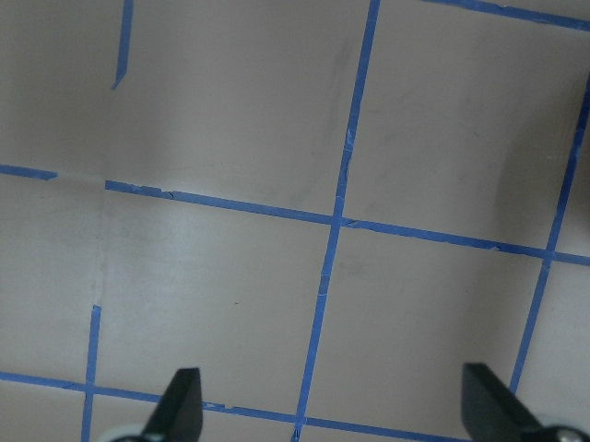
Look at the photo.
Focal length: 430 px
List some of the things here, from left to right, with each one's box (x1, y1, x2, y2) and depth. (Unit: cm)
- blue tape strip: [0, 164, 58, 180]; 45.3 cm
- blue tape strip: [0, 372, 86, 391]; 49.1 cm
- blue tape strip: [81, 306, 101, 442]; 48.6 cm
- blue tape strip: [94, 387, 160, 403]; 49.4 cm
- blue tape strip: [112, 0, 134, 89]; 43.7 cm
- blue tape strip: [203, 402, 295, 424]; 49.6 cm

